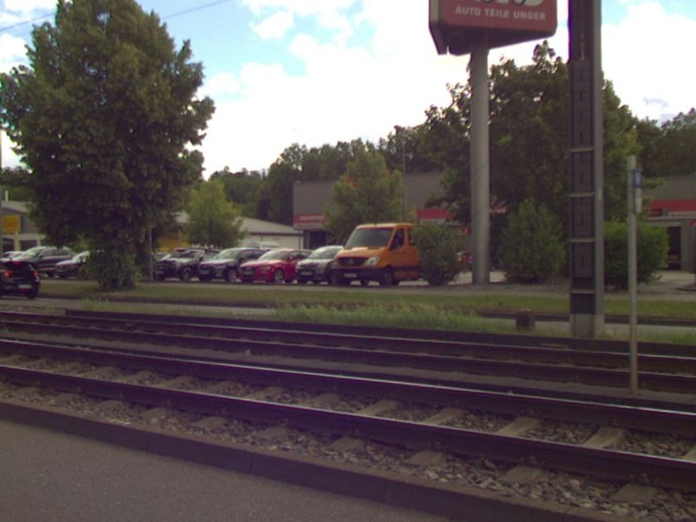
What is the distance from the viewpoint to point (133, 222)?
30.1 meters

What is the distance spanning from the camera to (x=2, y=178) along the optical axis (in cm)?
2913

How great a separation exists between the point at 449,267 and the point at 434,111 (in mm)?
7833

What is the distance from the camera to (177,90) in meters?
30.5

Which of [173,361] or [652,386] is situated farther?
[173,361]

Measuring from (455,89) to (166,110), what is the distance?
37.8 feet

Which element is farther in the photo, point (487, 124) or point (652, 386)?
point (487, 124)

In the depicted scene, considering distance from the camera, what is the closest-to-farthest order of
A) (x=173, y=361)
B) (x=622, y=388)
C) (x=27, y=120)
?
(x=622, y=388) → (x=173, y=361) → (x=27, y=120)

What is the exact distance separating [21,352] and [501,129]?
2302 cm

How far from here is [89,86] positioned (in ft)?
93.0

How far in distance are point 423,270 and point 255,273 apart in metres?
7.12

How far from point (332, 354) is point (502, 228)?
73.4 ft

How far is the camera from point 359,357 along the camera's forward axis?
1032 centimetres

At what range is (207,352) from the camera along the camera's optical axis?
1154cm

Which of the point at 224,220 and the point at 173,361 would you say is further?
the point at 224,220

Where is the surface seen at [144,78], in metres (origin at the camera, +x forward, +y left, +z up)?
(28.84, 7.19, 6.31)

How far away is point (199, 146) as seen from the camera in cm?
3077

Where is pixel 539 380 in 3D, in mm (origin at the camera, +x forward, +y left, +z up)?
(8973, -1970, -1211)

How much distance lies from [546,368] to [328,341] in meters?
4.17

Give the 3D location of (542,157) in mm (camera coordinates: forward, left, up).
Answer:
(32361, -7280, 3828)

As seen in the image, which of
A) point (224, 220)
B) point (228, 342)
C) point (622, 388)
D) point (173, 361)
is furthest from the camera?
point (224, 220)

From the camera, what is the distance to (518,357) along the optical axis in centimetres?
1072

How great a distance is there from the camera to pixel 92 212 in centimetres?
3014
